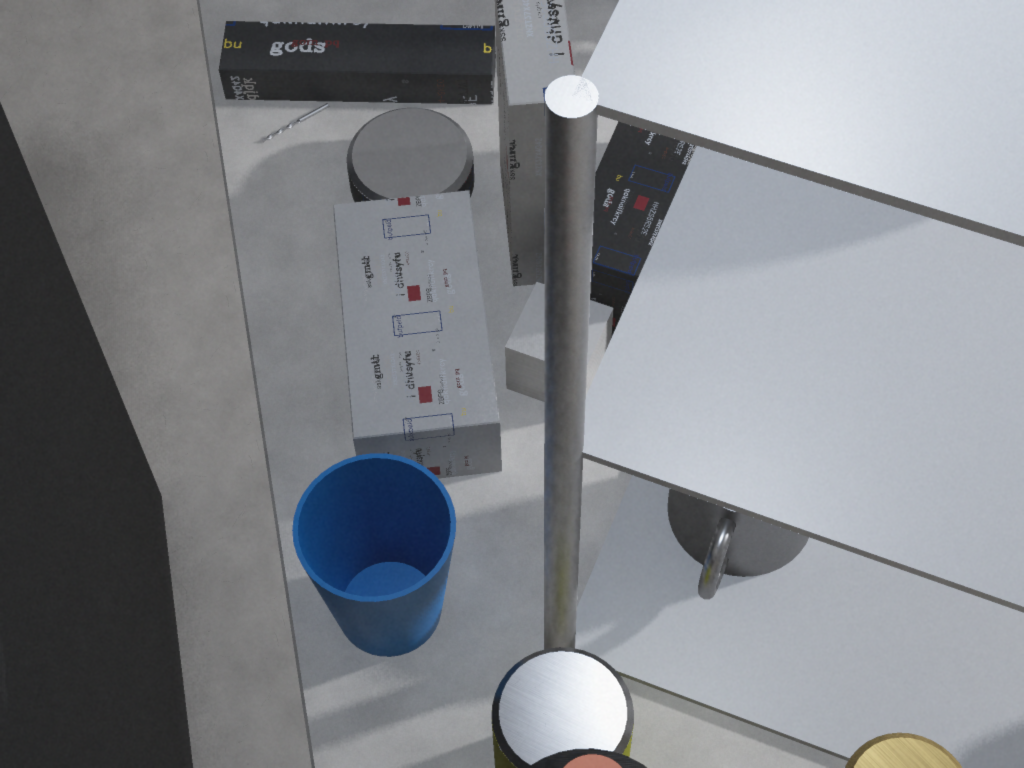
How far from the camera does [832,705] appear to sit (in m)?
1.040

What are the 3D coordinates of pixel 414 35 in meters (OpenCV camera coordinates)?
(-0.068, -0.243, 1.259)

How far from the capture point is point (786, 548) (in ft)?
3.475

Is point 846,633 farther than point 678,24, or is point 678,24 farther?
point 846,633

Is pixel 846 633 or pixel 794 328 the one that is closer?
pixel 794 328

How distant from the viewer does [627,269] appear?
43.01 inches

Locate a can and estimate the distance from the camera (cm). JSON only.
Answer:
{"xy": [409, 156], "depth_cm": 120.5}

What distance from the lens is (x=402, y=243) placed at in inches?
44.64

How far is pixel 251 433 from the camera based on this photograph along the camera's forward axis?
221.2cm

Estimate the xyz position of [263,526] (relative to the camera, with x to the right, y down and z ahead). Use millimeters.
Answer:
(-296, 170, 2148)

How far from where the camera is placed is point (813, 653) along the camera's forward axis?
1056 millimetres

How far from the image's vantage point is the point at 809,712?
40.86 inches

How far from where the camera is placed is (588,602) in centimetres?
107.4

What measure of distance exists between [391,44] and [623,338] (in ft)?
1.523

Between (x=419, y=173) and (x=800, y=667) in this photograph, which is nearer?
(x=800, y=667)

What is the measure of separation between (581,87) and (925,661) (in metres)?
0.551

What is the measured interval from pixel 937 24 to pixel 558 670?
0.434 meters

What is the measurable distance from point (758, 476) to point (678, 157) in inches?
14.04
